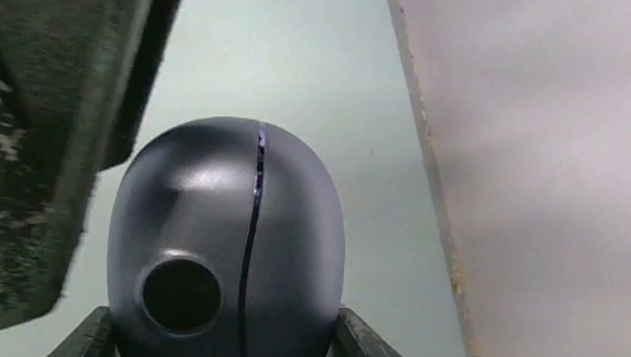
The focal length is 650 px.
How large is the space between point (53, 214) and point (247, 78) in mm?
377

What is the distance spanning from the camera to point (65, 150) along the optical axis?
7.9 cm

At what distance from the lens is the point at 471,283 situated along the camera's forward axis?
1.800 feet

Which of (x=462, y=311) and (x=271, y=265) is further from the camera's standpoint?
(x=462, y=311)

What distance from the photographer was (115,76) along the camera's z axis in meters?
0.076

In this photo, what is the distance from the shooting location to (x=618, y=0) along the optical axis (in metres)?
0.460

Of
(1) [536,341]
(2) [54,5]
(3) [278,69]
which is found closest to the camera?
(2) [54,5]

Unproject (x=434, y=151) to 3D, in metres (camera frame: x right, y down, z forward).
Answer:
(0.097, -0.021, 0.564)

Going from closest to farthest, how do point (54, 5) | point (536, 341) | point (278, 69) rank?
point (54, 5) < point (278, 69) < point (536, 341)

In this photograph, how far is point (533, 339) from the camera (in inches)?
20.07

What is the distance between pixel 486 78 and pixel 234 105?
211 mm

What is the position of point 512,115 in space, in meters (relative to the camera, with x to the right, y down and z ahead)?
(0.146, -0.046, 0.518)

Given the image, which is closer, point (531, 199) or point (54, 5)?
point (54, 5)

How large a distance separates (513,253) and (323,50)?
0.215 m

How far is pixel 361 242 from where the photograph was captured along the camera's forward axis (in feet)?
1.581

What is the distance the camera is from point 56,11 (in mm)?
70

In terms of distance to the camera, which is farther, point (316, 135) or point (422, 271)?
point (422, 271)

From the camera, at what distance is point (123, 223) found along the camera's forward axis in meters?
0.119

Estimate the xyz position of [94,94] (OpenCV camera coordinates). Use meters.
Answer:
(-0.027, -0.010, 0.076)

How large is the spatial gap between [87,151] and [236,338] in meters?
0.054

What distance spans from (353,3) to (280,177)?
1.460ft

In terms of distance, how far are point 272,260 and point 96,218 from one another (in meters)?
0.267

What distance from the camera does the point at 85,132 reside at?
78mm
